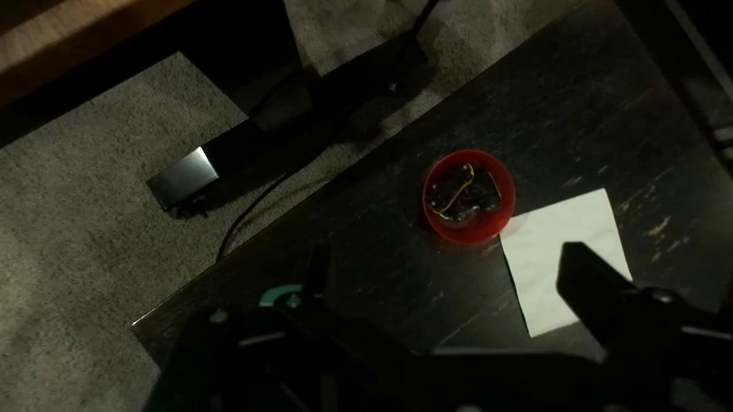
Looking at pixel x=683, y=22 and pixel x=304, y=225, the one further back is pixel x=683, y=22.
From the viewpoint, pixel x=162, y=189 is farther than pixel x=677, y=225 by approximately 23.0 centimeters.
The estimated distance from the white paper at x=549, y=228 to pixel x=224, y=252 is 71.0 centimeters.
